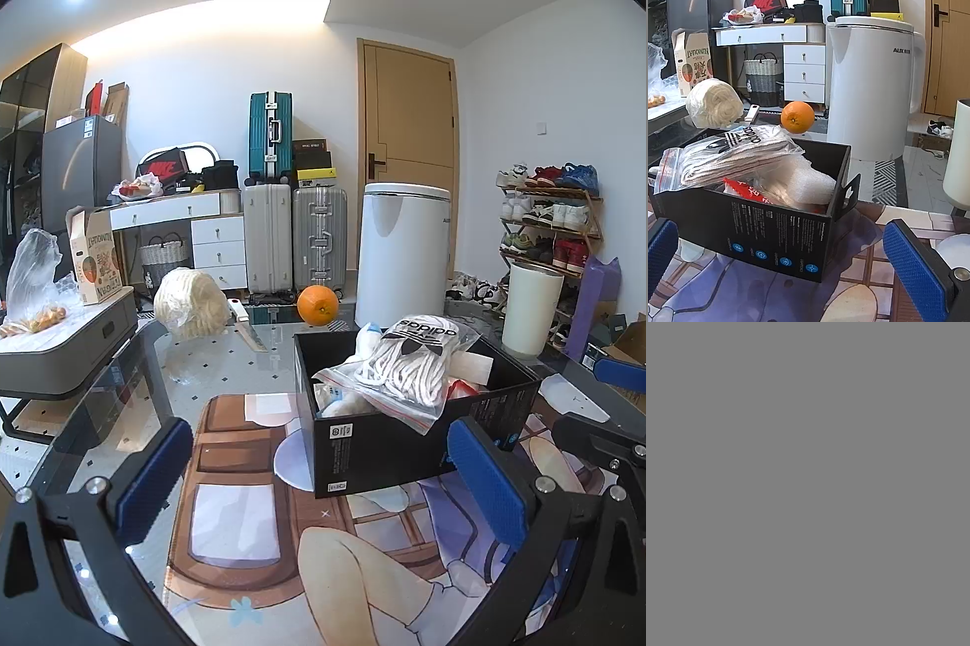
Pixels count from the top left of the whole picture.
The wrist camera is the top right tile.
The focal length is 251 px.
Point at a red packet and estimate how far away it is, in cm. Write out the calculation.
Pixel: (747, 192)
Opposite edges: (724, 183), (767, 199)
Span in pixels = sqrt((767 - 724)^2 + (199 - 183)^2) = 46 px
Actual span ≈ 3.5 cm
Depth = focal length * actual span / span in pixels = 251 * 3.5 / 46 = 19.1 cm
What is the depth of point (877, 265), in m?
0.20
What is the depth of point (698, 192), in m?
0.18
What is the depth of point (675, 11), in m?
1.99
